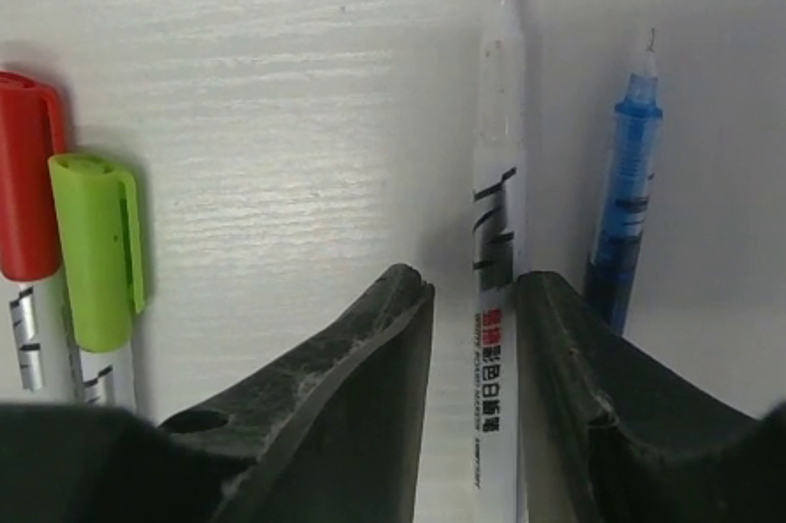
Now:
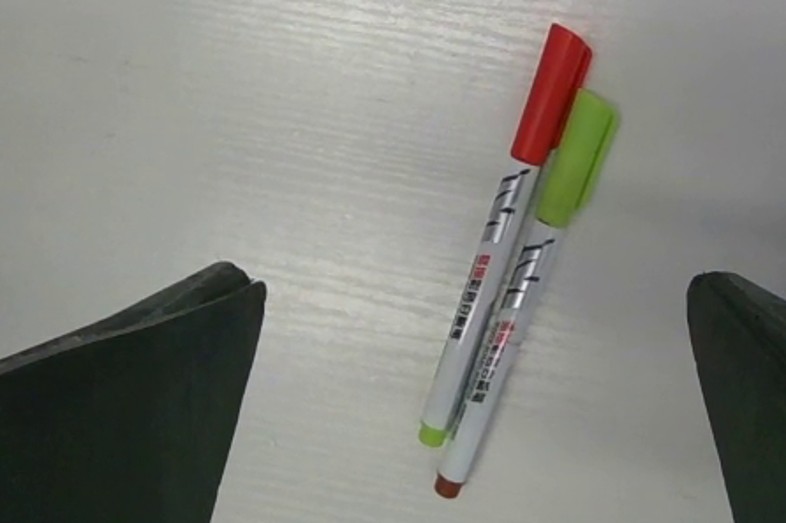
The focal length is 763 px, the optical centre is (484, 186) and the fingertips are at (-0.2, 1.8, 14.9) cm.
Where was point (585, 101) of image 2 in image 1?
[63, 178]
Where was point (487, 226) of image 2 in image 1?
[20, 369]
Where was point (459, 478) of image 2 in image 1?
out of view
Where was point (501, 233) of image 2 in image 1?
[41, 376]
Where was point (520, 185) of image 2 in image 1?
[35, 309]
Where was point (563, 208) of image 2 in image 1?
[107, 325]
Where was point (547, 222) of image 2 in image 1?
[91, 350]
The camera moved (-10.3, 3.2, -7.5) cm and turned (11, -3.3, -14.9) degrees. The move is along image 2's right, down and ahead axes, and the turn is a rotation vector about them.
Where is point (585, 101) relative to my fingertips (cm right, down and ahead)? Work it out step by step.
Match in image 1: (63, 178)
Lens distortion: small
With the camera's turn undone = (63, 178) rotated by (-11, 3.3, 14.9) degrees = (114, 222)
Shift in x = 114 - 585 = -471 px
Pixels from centre = 114 - 484 = -370 px
Depth = (focal length · move right - pixels from centre · move ahead) / shift = (763 · (-10.3) - (-370) · (-7.5)) / (-471) = (-7858.9 - 2775) / (-471) = -10633.9 / (-471) = 22.6 cm
Right of the camera = (x - centre x) · depth / focal length = (585 - 484) · 22.6 / 763 = 3.0 cm
Down from the camera = (y - centre y) · depth / focal length = (101 - 186) · 22.6 / 763 = -2.5 cm
Offset = (right, down, depth) - fingertips = (3.0, -2.5, 22.6) - (-0.2, 1.8, 14.9) = (3.2, -4.3, 7.7) cm
Is that point where the fingertips would close? no
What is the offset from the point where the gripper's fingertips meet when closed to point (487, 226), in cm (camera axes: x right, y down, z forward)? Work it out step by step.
Match in image 1: (20, 369)
Lens distortion: small
With the camera's turn undone = (20, 369) rotated by (-11, 3.3, 14.9) degrees = (6, 396)
Shift in x = 6 - 487 = -481 px
Pixels from centre = 6 - 484 = -478 px
Depth = (focal length · move right - pixels from centre · move ahead) / shift = (763 · (-10.3) - (-478) · (-7.5)) / (-481) = (-7858.9 - 3585) / (-481) = -11443.9 / (-481) = 23.8 cm
Right of the camera = (x - centre x) · depth / focal length = (487 - 484) · 23.8 / 763 = 0.1 cm
Down from the camera = (y - centre y) · depth / focal length = (226 - 186) · 23.8 / 763 = 1.2 cm
Offset = (right, down, depth) - fingertips = (0.1, 1.2, 23.8) - (-0.2, 1.8, 14.9) = (0.3, -0.6, 8.9) cm
Is that point where the fingertips would close? no
